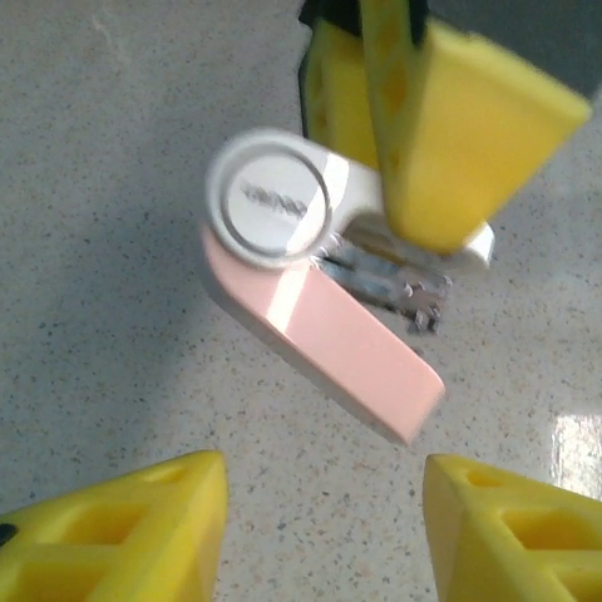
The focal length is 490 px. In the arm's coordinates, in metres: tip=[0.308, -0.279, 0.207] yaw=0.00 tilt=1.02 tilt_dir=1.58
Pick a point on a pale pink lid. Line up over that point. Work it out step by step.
Pale pink lid: pixel (330, 331)
Spot straight below the gripper: (329, 553)
Gap right in the image ≈ 0.001 m
Gap up in the image ≈ 0.024 m
Image right, in the arm's axes = (cos(yaw), sin(yaw)) = (cos(0.00), sin(0.00)) = (1.000, 0.000)
Image up, in the arm's axes = (-sin(yaw), cos(yaw)) = (0.000, 1.000)
Move = gap right × image right + gap up × image up = 0.001 × (1.000, 0.000) + 0.024 × (0.000, 1.000) = (0.001, 0.024) m
Target = tip + move = (0.308, -0.279) + (0.001, 0.024) = (0.309, -0.255) m
Length of the move = √(0.001² + 0.024²) = 0.024 m
Lined up to begin with (within 0.02 m)? 0.024 ≥ 0.02, so no
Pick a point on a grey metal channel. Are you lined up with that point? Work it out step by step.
Grey metal channel: pixel (391, 275)
Spot straight below the gripper: (329, 553)
Gap right in the image ≈ 0.014 m
Gap up in the image ≈ 0.039 m
Image right, in the arm's axes = (cos(yaw), sin(yaw)) = (cos(0.00), sin(0.00)) = (1.000, 0.000)
Image up, in the arm's axes = (-sin(yaw), cos(yaw)) = (0.000, 1.000)
Move = gap right × image right + gap up × image up = 0.014 × (1.000, 0.000) + 0.039 × (0.000, 1.000) = (0.014, 0.039) m
Target = tip + move = (0.308, -0.279) + (0.014, 0.039) = (0.322, -0.240) m
Length of the move = √(0.014² + 0.039²) = 0.041 m
Lined up (within 0.02 m)? 0.041 ≥ 0.02, so no
